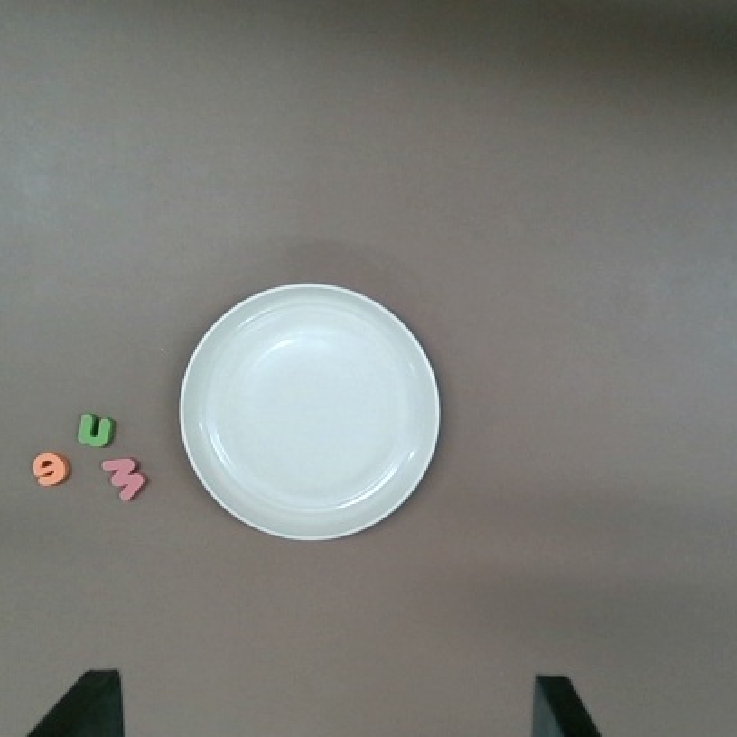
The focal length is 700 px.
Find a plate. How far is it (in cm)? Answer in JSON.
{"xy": [309, 401], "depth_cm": 55.3}
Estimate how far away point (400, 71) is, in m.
0.521
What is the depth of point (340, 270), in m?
0.542
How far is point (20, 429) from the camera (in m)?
0.556
